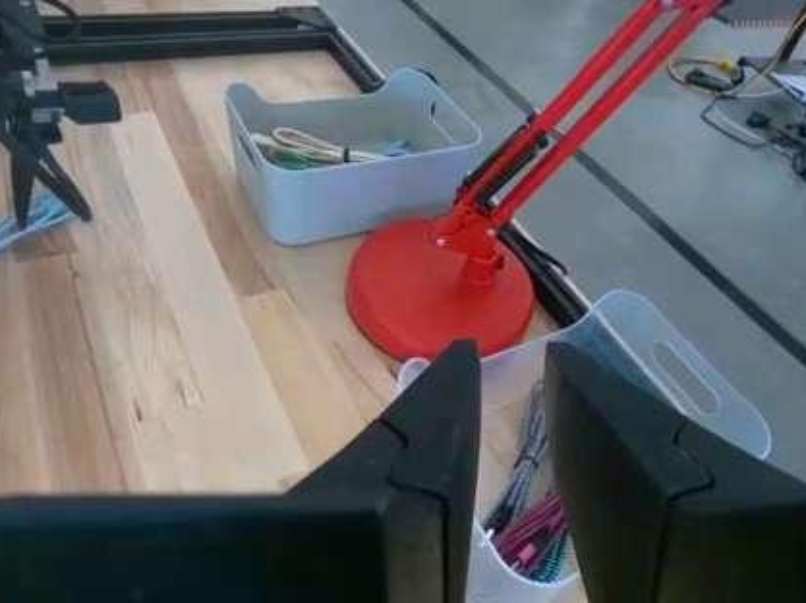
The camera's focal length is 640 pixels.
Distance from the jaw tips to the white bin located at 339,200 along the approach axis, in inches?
around 15.4 in
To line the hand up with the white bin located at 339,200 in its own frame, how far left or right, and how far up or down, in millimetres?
left by 101 mm, down by 77 mm
